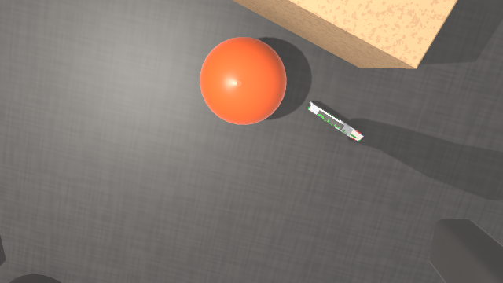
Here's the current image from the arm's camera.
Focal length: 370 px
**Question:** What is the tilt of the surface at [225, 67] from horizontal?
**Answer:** 26 deg

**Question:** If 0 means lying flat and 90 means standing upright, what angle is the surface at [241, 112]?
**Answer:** 39 deg

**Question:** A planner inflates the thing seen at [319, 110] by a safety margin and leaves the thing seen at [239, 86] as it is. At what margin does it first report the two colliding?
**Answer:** 1.0 in

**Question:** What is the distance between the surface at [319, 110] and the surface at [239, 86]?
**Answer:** 3.3 in

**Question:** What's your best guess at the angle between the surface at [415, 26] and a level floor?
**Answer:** 0 deg

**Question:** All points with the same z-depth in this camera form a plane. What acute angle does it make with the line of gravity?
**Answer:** 78 deg

